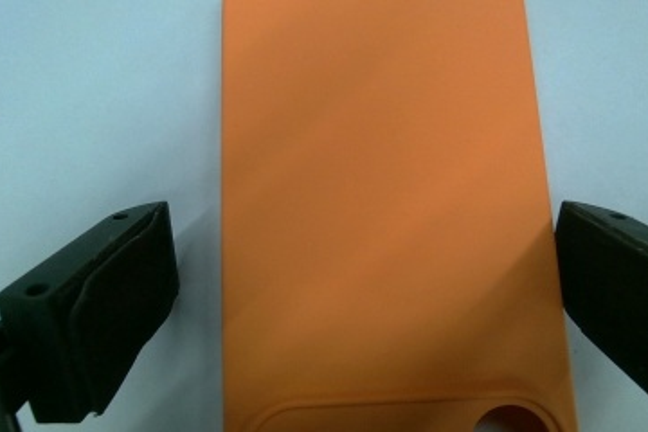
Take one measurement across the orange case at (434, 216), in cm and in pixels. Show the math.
Real size ~ 6.8 cm
Endpoints: (224, 216), (549, 216)
Apparent size = 549 - 224 = 325 px
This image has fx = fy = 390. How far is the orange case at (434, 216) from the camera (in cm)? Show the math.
Depth = focal length * real size / apparent size = 390 * 6.8 / 325 = 8.2 cm
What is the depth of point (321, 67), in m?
0.086
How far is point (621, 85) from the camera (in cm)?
10.6
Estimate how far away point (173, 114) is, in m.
0.104
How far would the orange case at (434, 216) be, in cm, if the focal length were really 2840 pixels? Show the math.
Depth = focal length * real size / apparent size = 2840 * 6.8 / 325 = 59.4 cm
